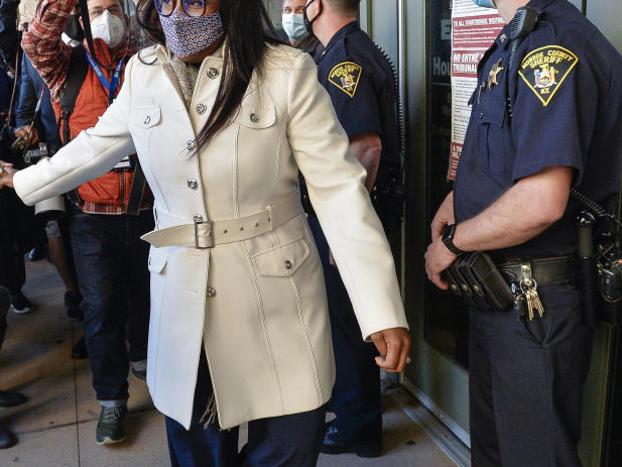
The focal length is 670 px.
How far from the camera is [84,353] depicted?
3885mm

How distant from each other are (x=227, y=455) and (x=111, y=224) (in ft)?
4.24

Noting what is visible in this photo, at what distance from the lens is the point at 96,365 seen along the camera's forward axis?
2.97m

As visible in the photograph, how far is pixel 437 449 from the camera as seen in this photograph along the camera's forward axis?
2.73 metres

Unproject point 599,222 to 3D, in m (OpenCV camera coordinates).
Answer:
(0.72, -0.03, 1.62)

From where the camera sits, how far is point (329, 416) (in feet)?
10.3

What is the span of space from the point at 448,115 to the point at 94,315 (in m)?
1.67

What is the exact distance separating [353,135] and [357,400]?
1.04 meters

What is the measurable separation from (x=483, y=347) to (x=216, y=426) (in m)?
0.76

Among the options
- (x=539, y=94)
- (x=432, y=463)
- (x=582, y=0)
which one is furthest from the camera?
(x=432, y=463)

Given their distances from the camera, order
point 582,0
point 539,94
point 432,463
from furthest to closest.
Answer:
1. point 432,463
2. point 582,0
3. point 539,94

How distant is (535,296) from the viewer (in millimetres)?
1652

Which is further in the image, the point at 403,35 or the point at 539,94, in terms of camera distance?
the point at 403,35

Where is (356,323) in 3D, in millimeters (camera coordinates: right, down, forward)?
(183, 357, 2684)

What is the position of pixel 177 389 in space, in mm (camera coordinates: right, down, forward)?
(-325, 383, 1686)

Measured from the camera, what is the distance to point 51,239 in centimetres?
432

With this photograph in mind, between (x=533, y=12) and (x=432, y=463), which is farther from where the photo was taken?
(x=432, y=463)

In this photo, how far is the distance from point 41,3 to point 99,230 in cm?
90

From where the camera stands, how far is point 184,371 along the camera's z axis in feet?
5.46

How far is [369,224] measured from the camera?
1.54 meters

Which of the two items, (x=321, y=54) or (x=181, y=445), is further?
(x=321, y=54)

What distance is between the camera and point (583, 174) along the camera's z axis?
1590 mm

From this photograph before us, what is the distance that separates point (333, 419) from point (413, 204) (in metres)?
1.01
